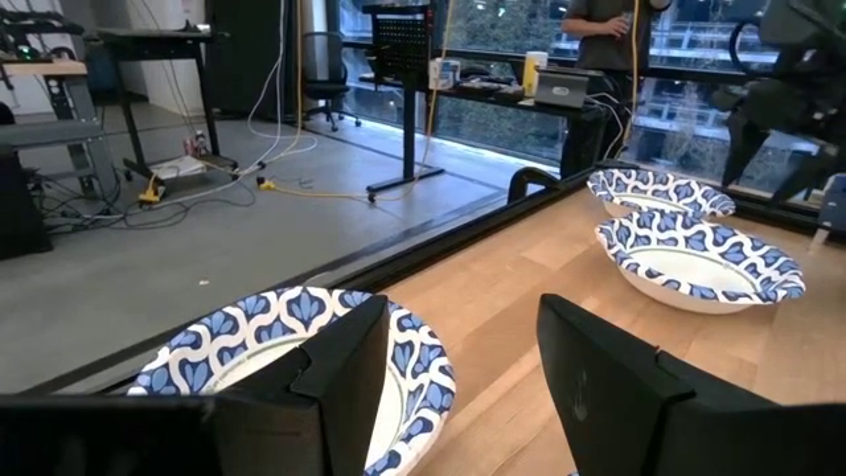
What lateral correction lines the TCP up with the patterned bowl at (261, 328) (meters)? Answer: 0.13m to the left
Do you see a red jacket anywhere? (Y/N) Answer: N
